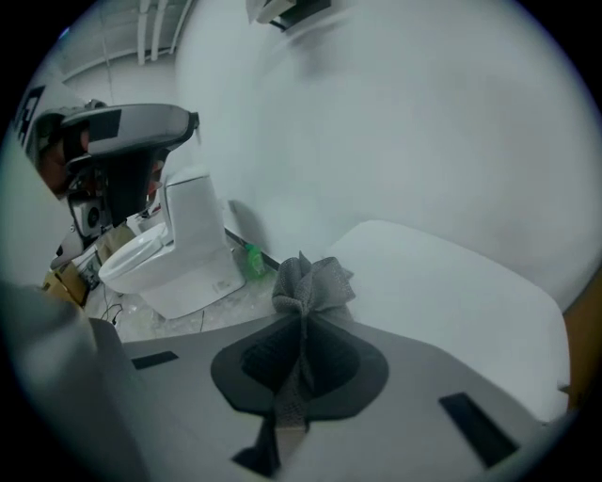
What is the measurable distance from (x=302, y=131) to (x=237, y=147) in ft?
1.422

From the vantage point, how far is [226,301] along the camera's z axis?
28.38 inches

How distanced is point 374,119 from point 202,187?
598 mm

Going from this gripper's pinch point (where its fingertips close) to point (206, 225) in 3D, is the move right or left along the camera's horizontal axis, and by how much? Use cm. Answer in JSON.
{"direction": "left", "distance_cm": 39.4}

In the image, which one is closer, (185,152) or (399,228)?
(399,228)

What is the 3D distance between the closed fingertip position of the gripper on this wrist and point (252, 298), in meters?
0.736

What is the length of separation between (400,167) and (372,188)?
0.077 metres

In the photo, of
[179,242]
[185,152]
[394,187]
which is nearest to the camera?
[394,187]

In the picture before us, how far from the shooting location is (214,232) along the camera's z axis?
571mm

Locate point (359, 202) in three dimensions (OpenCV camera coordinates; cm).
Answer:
(14.5, -9.3, 33.4)

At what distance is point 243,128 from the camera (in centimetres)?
50.7

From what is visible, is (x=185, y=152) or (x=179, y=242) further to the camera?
(x=185, y=152)

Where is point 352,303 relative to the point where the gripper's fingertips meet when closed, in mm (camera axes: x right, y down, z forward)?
(54, 6, 16)

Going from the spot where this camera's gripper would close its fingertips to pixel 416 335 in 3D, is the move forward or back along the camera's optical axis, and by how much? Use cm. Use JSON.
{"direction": "back", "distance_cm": 2.1}

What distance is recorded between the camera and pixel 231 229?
1.154 meters

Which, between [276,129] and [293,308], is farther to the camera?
[276,129]

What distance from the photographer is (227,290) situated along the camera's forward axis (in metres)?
0.757

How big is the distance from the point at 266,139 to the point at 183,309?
94.4 cm

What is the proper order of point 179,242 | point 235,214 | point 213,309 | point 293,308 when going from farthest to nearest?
point 235,214 → point 213,309 → point 179,242 → point 293,308

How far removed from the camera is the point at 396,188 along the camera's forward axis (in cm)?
25.8

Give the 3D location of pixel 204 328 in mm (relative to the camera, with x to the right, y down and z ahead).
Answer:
(-505, 457, 587)

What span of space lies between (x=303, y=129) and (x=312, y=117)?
0.045 meters

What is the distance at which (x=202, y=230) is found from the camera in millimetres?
529

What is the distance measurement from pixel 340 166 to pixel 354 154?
4.7 centimetres

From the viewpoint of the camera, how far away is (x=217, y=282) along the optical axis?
2.343ft

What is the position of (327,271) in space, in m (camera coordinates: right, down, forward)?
(0.025, 0.030, 0.132)

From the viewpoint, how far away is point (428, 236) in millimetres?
180
